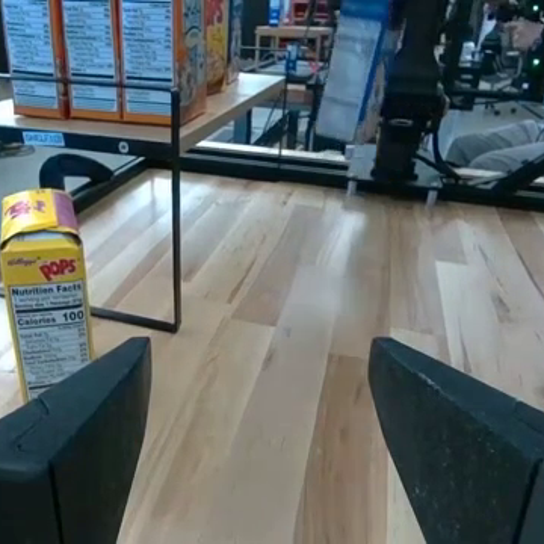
Which way, up or down in the wrist camera picture, should the jaws move so they point straight at the orange box at x=163, y=23? Move the hand up.
For this image, determine the depth of the orange box at x=163, y=23. No need to be exact. Estimated at 319 mm.
How far are the fingers' ends from the yellow cereal box at x=43, y=254? No need to be exact. About 166 mm from the yellow cereal box at x=43, y=254.
Left of the end effector or right of it, where's the orange box at x=163, y=23? left
